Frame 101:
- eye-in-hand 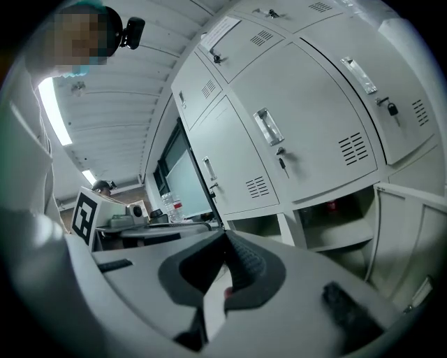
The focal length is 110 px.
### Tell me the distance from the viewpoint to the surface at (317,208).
19.1 in, roughly.

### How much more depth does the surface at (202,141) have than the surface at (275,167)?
Roughly 6.7 in farther from the camera.

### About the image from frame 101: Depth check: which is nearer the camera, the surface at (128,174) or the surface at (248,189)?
The nearer one is the surface at (248,189).

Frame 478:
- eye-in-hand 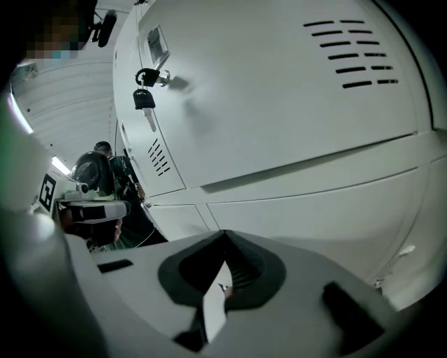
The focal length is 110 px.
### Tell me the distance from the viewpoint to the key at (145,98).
It's about 3.0 in away.

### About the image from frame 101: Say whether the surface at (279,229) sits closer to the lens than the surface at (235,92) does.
No

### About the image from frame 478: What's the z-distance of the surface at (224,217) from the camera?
It's roughly 5.9 in from the lens.

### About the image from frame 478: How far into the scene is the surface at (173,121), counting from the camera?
The camera is 4.4 in from the surface at (173,121).

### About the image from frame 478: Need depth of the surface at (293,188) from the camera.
Somewhere near 3.4 in.

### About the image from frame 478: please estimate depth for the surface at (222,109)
That's 3.2 in.

